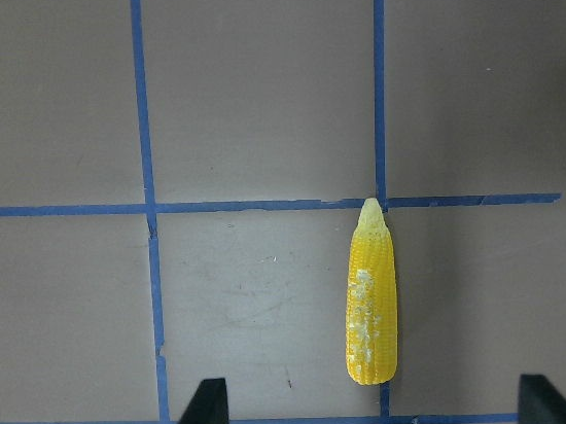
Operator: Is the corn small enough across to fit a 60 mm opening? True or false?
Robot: True
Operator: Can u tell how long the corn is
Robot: Around 186 mm
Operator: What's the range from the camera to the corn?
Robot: Around 475 mm
